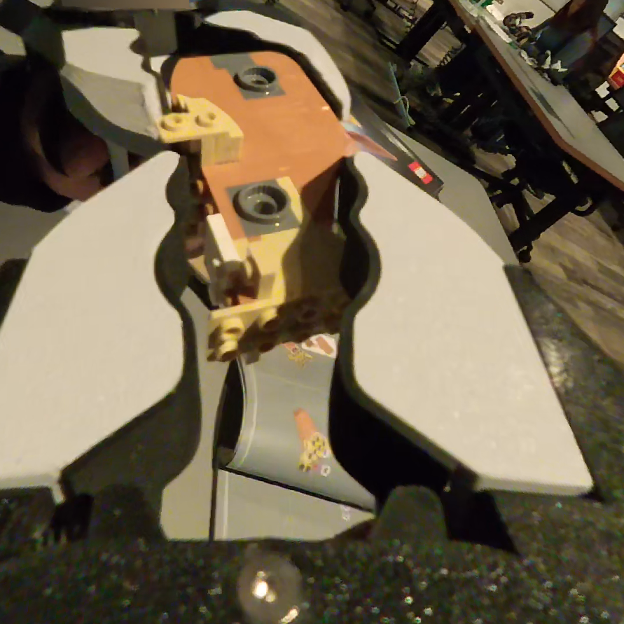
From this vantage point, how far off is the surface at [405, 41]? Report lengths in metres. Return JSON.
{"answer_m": 4.238}
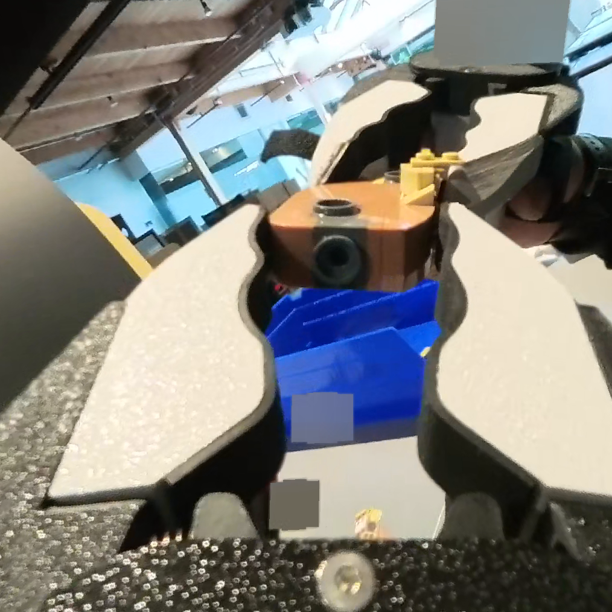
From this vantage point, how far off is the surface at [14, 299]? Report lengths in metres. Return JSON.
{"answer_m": 0.626}
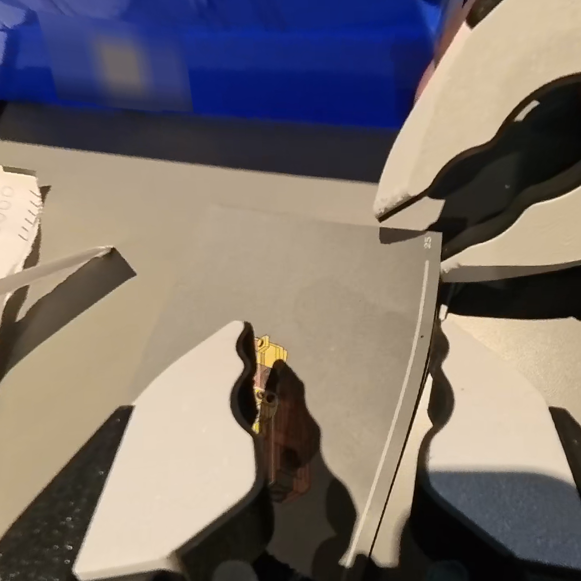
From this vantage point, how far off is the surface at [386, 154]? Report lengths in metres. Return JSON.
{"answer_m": 0.195}
